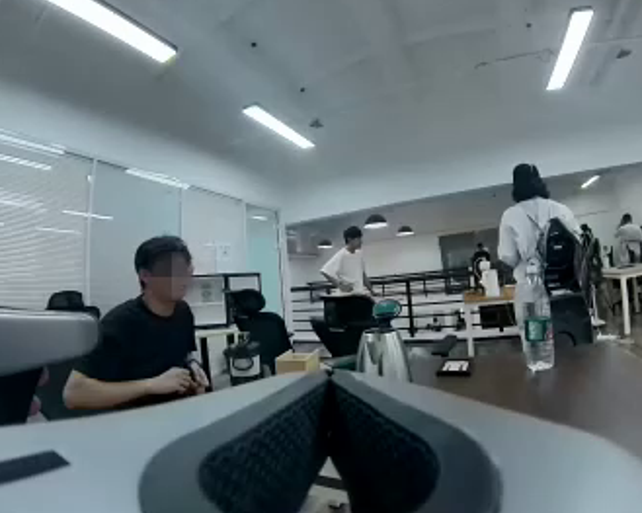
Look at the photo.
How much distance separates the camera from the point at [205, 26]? 2404 millimeters
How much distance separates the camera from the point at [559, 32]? 2264 millimeters
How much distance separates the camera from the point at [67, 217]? 2194 millimeters
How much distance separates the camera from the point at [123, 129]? 2738 millimeters
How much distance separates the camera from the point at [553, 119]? 3203 millimeters
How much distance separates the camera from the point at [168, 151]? 3249 millimeters
